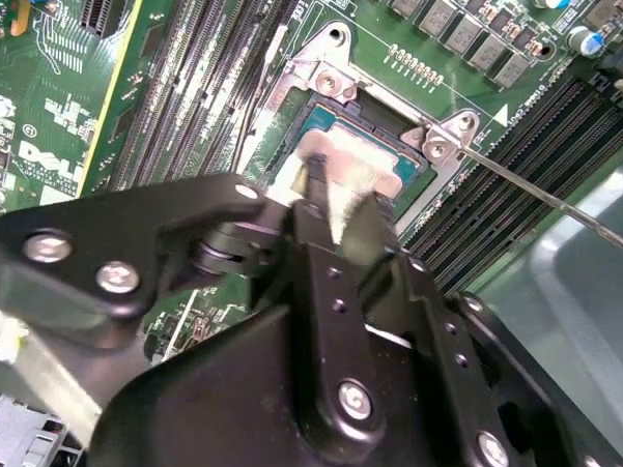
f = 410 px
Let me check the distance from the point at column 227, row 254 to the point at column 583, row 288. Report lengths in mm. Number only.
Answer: 134
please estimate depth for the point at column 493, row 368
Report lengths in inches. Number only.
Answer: 4.0
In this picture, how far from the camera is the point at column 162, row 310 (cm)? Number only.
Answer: 20.9
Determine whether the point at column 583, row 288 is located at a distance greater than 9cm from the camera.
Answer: yep
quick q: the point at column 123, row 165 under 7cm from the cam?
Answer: nope
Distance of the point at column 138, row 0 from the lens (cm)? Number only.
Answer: 9.8
